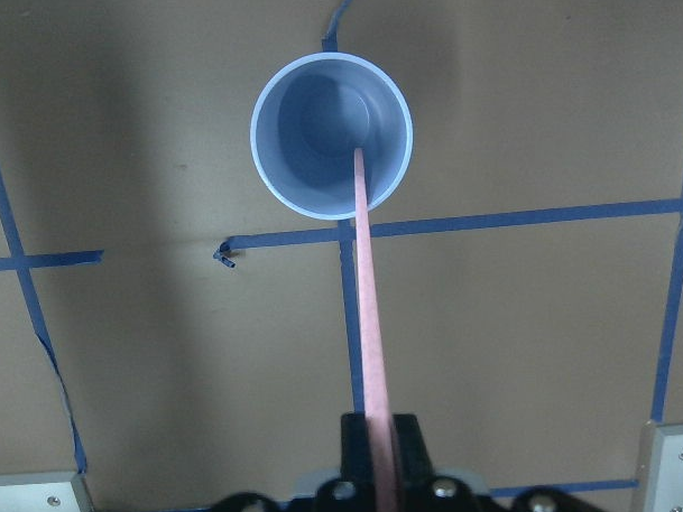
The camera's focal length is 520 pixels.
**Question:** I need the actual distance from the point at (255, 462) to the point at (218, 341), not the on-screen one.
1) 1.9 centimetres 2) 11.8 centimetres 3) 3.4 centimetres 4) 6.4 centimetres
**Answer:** 2

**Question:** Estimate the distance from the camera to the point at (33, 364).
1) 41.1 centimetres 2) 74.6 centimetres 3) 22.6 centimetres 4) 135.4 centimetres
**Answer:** 1

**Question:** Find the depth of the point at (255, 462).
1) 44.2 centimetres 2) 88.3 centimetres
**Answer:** 1

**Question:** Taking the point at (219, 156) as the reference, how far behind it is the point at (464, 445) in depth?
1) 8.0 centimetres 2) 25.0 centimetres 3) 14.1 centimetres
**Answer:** 1

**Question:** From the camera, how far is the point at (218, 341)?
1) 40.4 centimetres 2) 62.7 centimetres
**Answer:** 1

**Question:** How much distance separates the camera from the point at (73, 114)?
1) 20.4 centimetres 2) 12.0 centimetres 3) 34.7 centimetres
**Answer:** 3

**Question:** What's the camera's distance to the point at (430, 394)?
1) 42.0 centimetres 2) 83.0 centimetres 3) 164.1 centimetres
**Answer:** 1

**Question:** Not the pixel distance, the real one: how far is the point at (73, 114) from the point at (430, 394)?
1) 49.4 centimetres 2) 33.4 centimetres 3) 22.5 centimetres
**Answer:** 2

